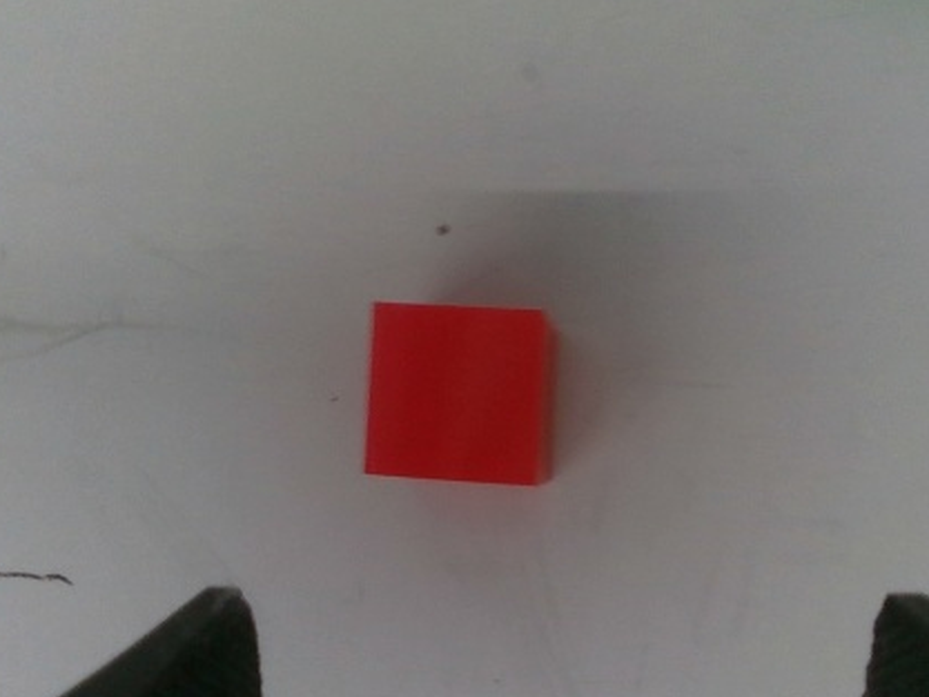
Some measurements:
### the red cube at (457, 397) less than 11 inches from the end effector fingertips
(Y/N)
Y.

